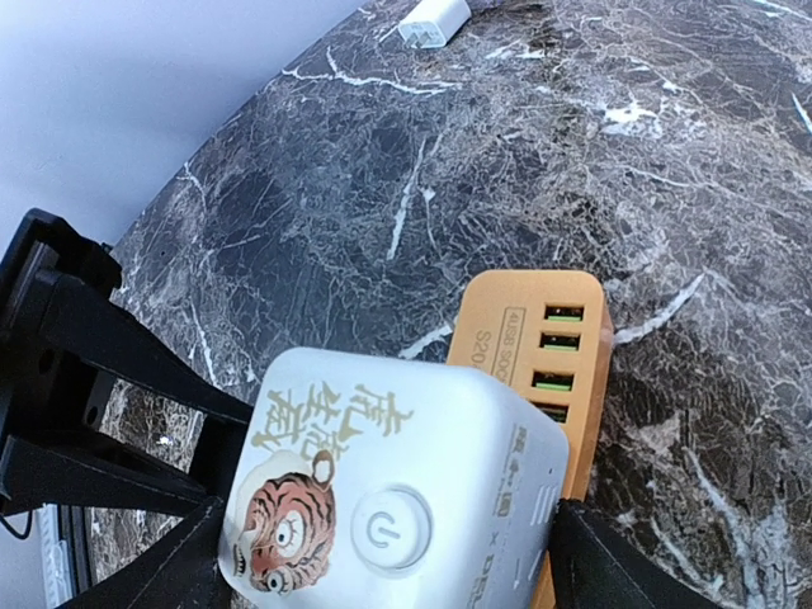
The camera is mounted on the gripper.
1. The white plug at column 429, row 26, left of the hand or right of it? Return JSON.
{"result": "right"}
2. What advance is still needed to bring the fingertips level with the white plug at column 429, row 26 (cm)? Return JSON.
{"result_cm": 27.9}
